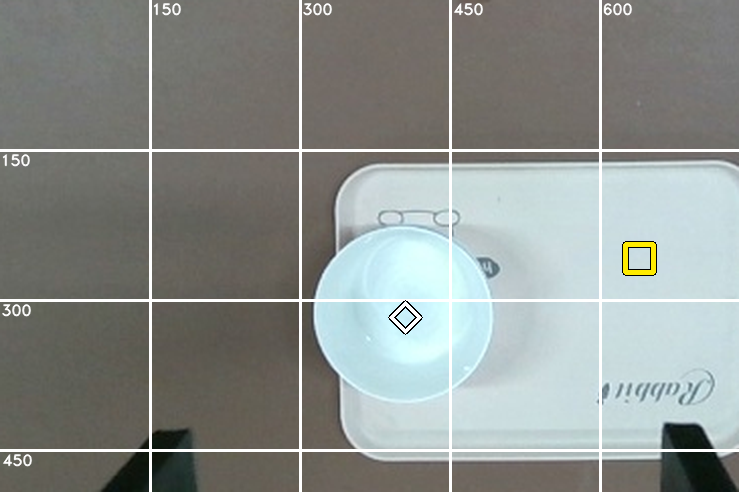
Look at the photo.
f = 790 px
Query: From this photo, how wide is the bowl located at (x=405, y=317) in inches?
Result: I'd put it at 5 inches.
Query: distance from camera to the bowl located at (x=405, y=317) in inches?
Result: Maybe 22 inches.
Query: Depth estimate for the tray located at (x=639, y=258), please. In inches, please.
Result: Somewhere near 22 inches.
